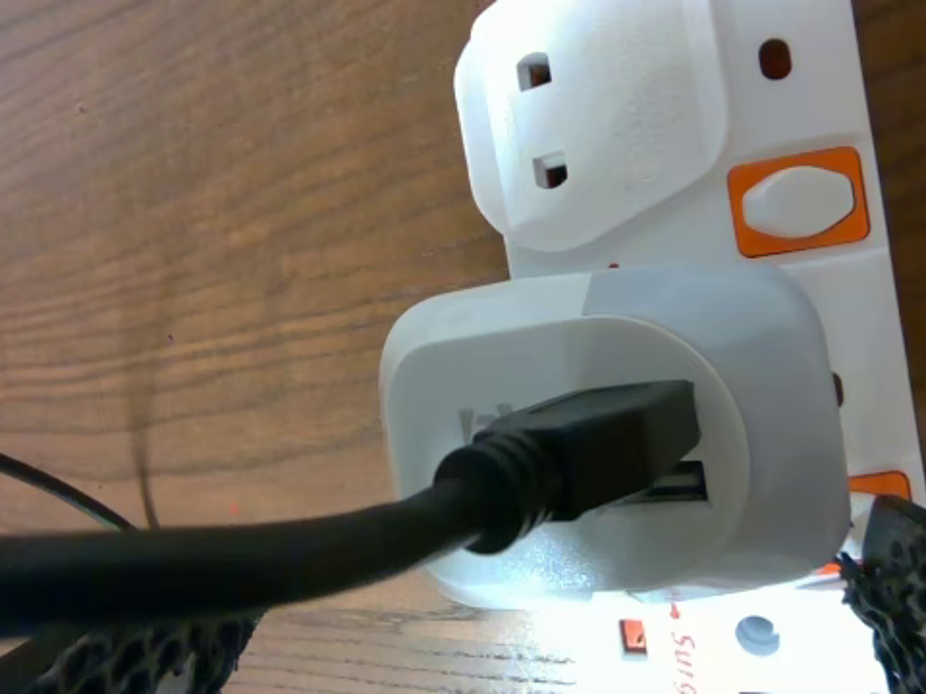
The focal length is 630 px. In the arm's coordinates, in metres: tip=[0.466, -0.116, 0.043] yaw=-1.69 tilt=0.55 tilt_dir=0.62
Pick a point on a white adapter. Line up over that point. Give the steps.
White adapter: pixel (502, 346)
Going straight down, the gripper lands at: (523, 573)
Gap right in the image ≈ -0.001 m
Gap up in the image ≈ 0.035 m
Image right, in the arm's axes = (cos(yaw), sin(yaw)) = (cos(-1.69), sin(-1.69)) = (-0.119, -0.993)
Image up, in the arm's axes = (-sin(yaw), cos(yaw)) = (0.993, -0.119)
Move = gap right × image right + gap up × image up = -0.001 × (-0.119, -0.993) + 0.035 × (0.993, -0.119) = (0.035, -0.003) m
Target = tip + move = (0.466, -0.116) + (0.035, -0.003) = (0.501, -0.119) m
Distance to move = √(0.035² + (-0.003)²) = 0.035 m
Lined up already (within 0.02 m)? 0.035 ≥ 0.02, so no
